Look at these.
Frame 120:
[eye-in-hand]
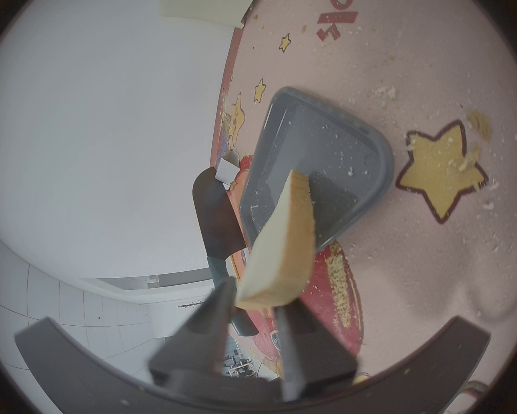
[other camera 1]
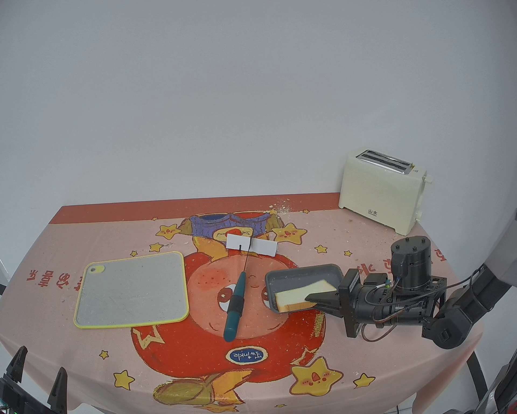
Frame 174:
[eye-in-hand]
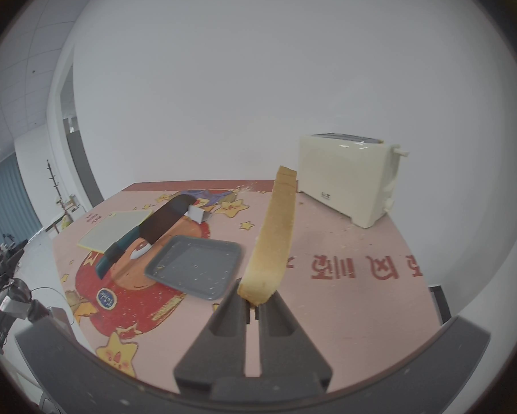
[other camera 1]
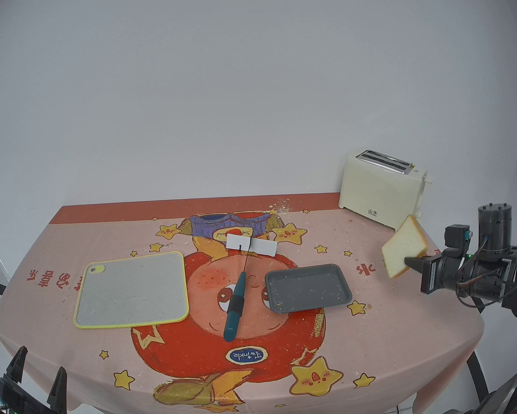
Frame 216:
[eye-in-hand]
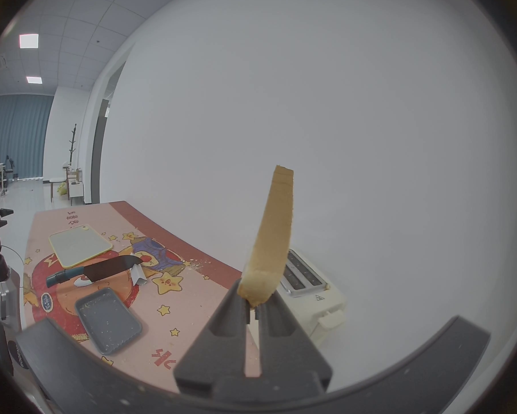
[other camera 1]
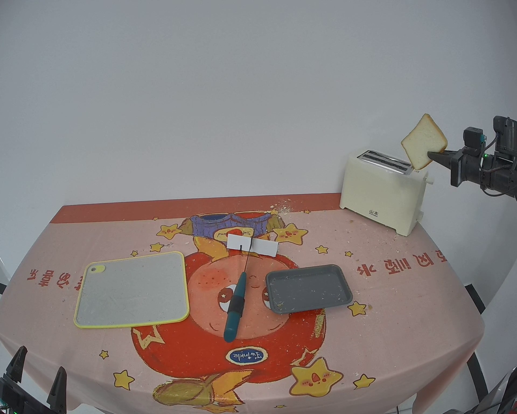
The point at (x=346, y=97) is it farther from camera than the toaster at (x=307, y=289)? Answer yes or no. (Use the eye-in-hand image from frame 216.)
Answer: Yes
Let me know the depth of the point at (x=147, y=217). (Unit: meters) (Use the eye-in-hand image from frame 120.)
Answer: About 0.603 m
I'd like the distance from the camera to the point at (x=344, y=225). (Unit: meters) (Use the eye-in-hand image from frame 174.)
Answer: About 0.275 m
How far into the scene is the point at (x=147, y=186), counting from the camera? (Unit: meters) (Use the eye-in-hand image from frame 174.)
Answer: About 0.644 m
